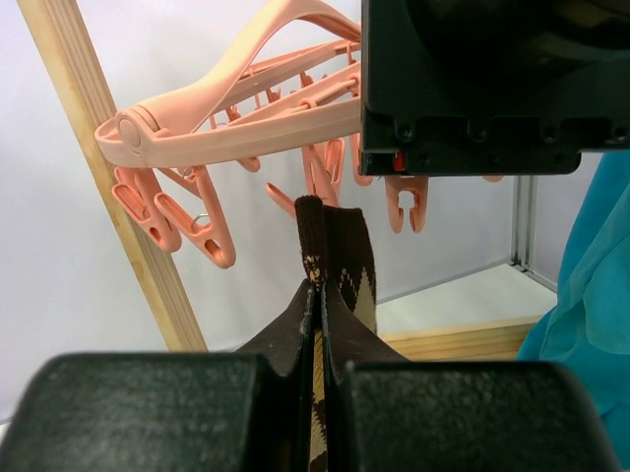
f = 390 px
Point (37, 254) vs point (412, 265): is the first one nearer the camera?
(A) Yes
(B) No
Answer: A
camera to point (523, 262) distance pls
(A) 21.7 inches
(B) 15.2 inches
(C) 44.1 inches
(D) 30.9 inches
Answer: D
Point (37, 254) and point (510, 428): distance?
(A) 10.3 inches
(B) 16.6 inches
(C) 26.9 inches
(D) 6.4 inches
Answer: C
